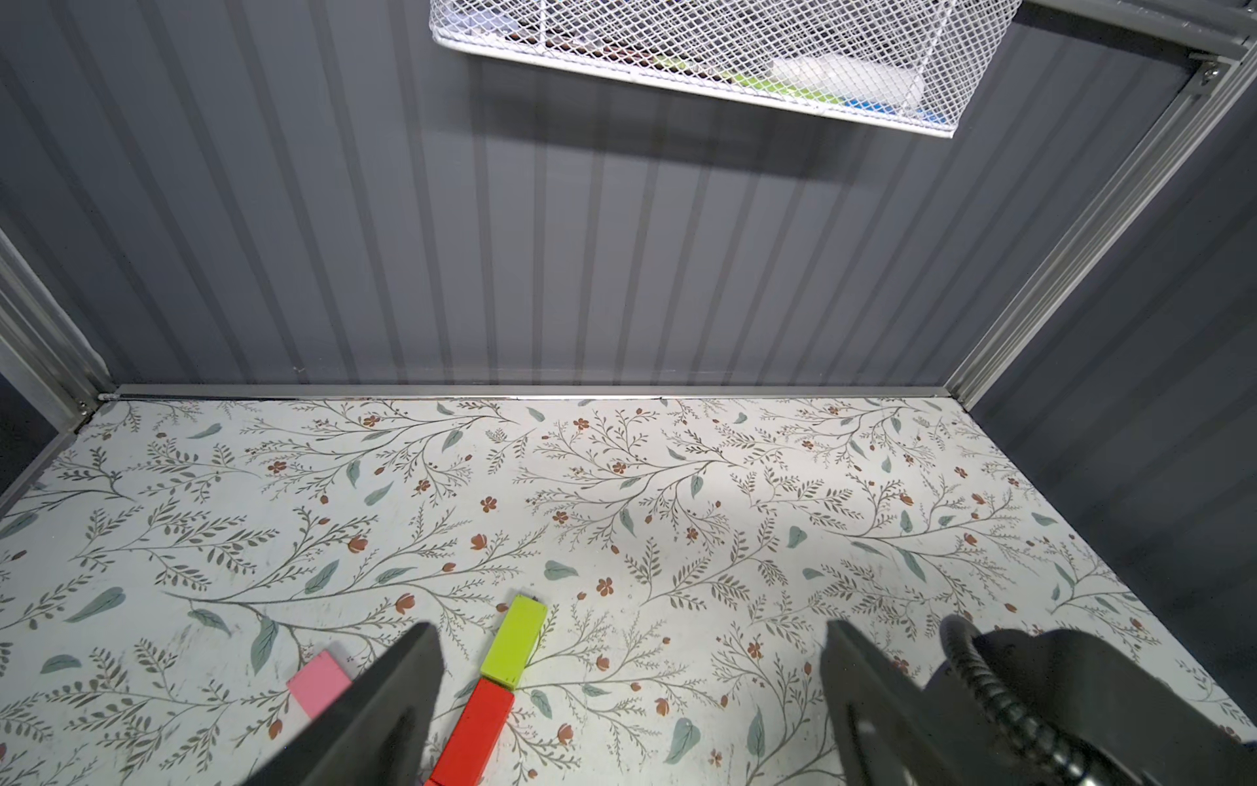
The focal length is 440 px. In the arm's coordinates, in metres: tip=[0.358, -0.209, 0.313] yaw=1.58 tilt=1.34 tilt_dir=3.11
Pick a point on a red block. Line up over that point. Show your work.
Red block: at (469, 748)
Spot straight below the gripper: below the picture
Gap right in the picture ≈ -0.060 m
Gap up in the picture ≈ 0.043 m
Picture right, in the arm's axes = (cos(yaw), sin(yaw)) = (cos(1.58), sin(1.58)) = (-0.009, 1.000)
Picture up, in the arm's axes = (-sin(yaw), cos(yaw)) = (-1.000, -0.009)
Move = gap right × picture right + gap up × picture up = -0.060 × (-0.009, 1.000) + 0.043 × (-1.000, -0.009) = (-0.042, -0.060) m
Goal = tip + move = (0.358, -0.209) + (-0.042, -0.060) = (0.316, -0.269) m
Length of the move = √((-0.042)² + (-0.060)²) = 0.073 m
Lined up to begin with (within 0.02 m)? 0.073 ≥ 0.02, so no
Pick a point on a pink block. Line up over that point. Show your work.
Pink block: at (320, 680)
Spot straight below the gripper: below the picture
Gap right in the picture ≈ -0.172 m
Gap up in the picture ≈ 0.076 m
Picture right, in the arm's axes = (cos(yaw), sin(yaw)) = (cos(1.58), sin(1.58)) = (-0.009, 1.000)
Picture up, in the arm's axes = (-sin(yaw), cos(yaw)) = (-1.000, -0.009)
Move = gap right × picture right + gap up × picture up = -0.172 × (-0.009, 1.000) + 0.076 × (-1.000, -0.009) = (-0.074, -0.173) m
Goal = tip + move = (0.358, -0.209) + (-0.074, -0.173) = (0.284, -0.382) m
Length of the move = √((-0.074)² + (-0.173)²) = 0.188 m
Lined up to begin with (within 0.02 m)? 0.188 ≥ 0.02, so no
